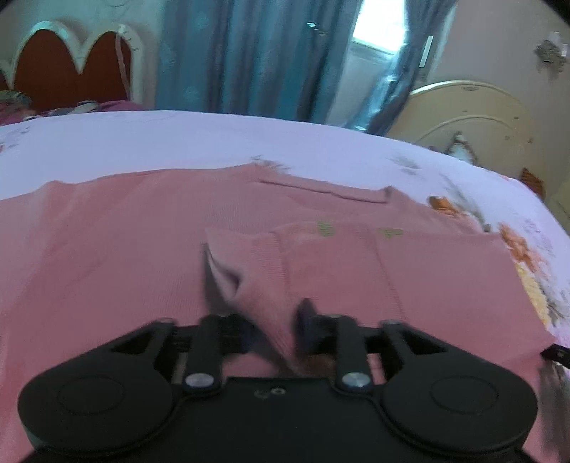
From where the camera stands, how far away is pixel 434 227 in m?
0.287

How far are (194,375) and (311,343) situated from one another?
54 millimetres

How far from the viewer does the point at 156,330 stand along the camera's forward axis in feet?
0.289

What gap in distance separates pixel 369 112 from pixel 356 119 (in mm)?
92

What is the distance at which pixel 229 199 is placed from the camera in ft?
0.812

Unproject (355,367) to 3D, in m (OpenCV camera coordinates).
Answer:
(0.021, 0.035, 0.066)

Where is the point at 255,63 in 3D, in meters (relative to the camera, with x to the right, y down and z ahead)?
(-0.105, -0.799, 1.013)

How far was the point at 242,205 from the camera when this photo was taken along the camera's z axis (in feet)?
0.804

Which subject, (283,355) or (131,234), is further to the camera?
(131,234)

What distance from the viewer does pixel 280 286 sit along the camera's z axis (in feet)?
0.539

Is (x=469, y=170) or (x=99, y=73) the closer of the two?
(x=469, y=170)

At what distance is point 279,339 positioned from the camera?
0.130 m

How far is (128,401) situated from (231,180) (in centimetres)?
24.8

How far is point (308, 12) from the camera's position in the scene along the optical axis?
82.8 cm

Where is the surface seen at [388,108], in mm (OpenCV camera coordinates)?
(530, -641, 1106)

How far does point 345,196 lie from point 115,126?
0.366 metres

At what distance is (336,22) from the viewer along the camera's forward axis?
0.840m

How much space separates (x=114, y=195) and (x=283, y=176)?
0.184 m

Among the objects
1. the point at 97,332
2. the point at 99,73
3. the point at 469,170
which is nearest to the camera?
the point at 97,332

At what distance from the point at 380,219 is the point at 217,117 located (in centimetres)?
31.7

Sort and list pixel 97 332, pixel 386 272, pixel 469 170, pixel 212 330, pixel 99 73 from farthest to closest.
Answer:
1. pixel 99 73
2. pixel 469 170
3. pixel 386 272
4. pixel 97 332
5. pixel 212 330

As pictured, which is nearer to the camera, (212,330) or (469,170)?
(212,330)

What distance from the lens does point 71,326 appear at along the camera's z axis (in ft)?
0.406
